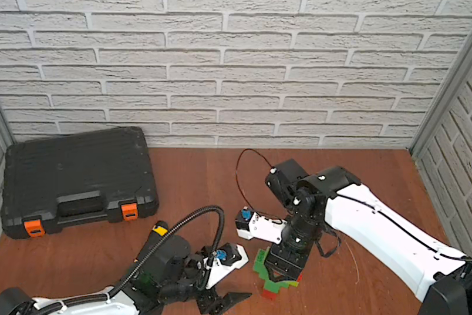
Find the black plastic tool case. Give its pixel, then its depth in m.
(56, 184), 1.046 m
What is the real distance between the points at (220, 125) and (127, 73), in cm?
29.9
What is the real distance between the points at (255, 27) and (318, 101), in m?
0.29
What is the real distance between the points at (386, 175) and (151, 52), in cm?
72.3
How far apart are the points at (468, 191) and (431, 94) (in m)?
0.28
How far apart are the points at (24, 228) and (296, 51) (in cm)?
77.7
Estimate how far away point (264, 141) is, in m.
1.26
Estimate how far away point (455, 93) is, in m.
1.08
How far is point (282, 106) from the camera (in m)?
1.17
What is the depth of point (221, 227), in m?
0.69
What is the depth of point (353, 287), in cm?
96.6
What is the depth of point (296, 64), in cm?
106.6
